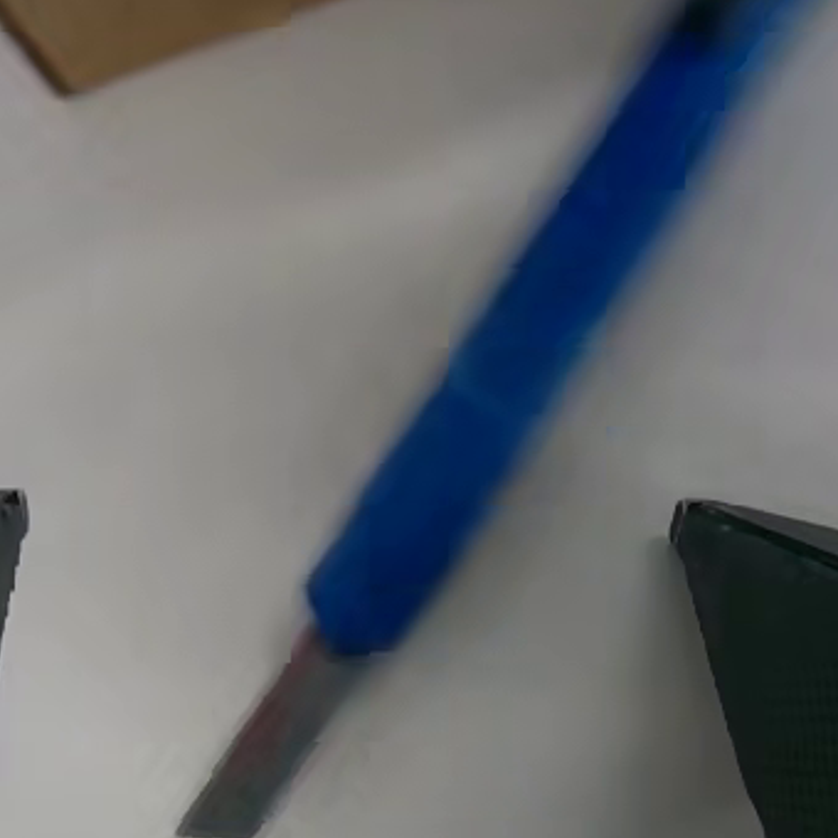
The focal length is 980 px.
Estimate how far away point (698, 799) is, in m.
0.084
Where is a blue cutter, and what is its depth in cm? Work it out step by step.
Location: (425, 504)
Edge pixels: (470, 331), (561, 390)
Apparent size = √((561 - 470)² + (390 - 331)²) = 108 px
Actual size ≈ 1.2 cm
Distance = focal length · actual size / apparent size = 980 · 1.2 / 108 = 10.9 cm
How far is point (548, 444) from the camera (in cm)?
10.4
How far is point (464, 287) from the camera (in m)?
0.115
